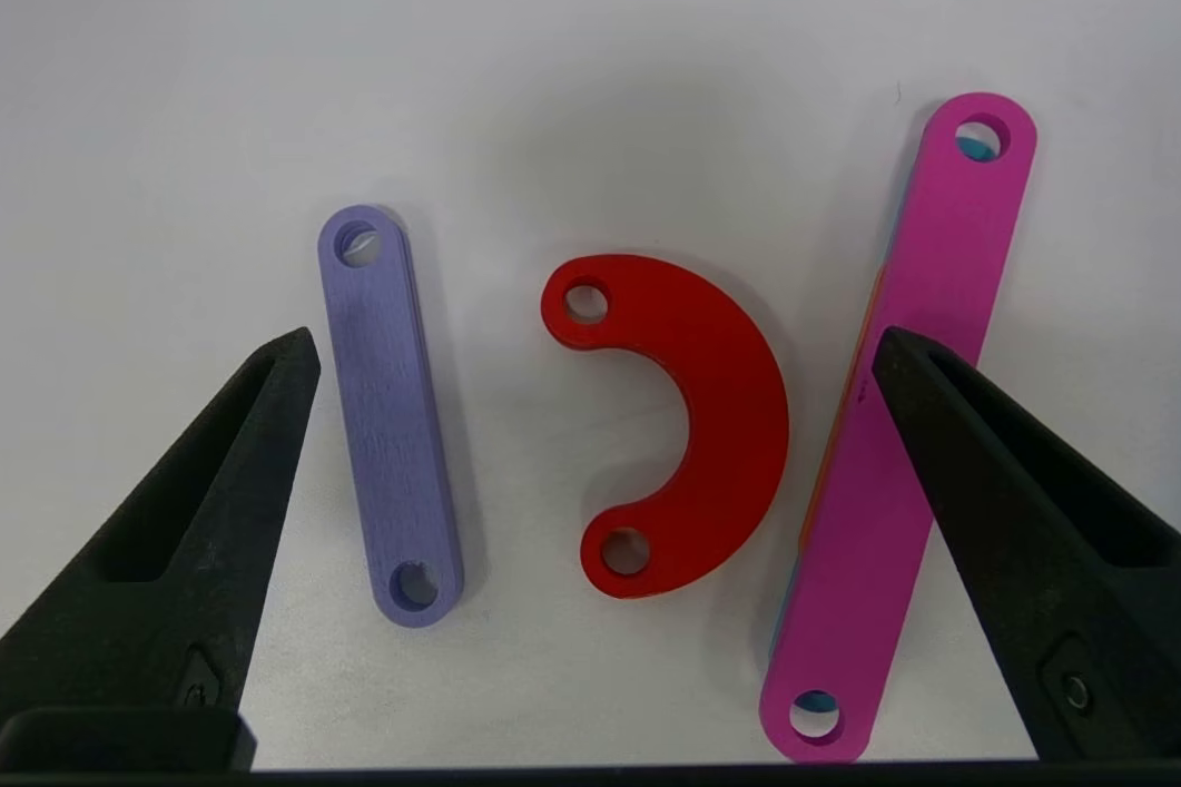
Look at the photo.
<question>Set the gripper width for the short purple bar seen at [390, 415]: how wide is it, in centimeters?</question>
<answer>about 2.0 cm</answer>
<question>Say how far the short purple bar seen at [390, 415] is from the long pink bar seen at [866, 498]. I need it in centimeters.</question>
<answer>about 9.5 cm</answer>
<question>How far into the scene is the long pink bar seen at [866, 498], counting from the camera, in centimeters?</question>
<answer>about 13.6 cm</answer>
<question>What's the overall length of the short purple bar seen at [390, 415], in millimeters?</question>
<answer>about 89 mm</answer>
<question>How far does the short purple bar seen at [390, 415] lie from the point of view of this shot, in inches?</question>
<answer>about 5.9 in</answer>
